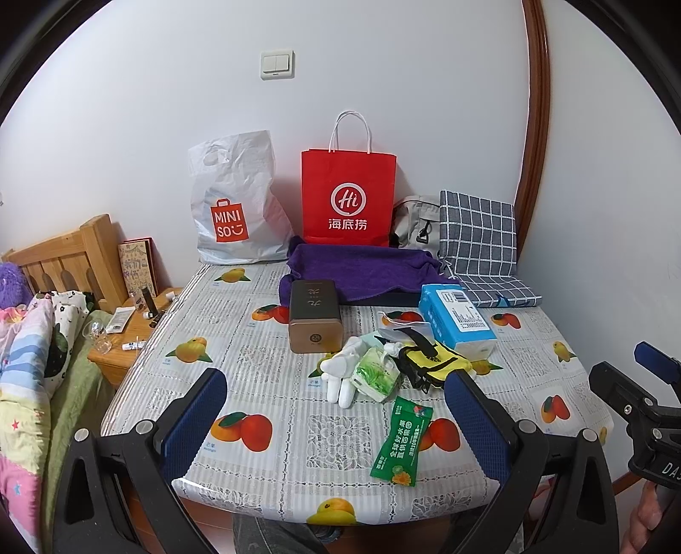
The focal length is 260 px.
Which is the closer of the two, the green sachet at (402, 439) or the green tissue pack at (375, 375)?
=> The green sachet.
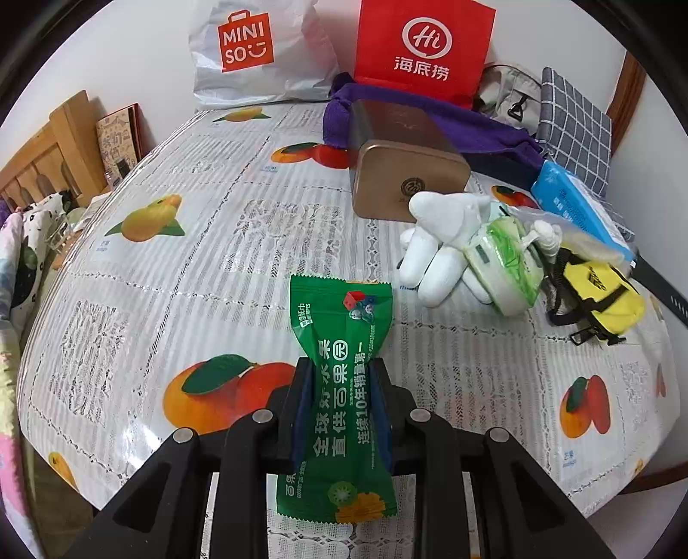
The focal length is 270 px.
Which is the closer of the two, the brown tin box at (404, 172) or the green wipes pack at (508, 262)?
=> The green wipes pack.
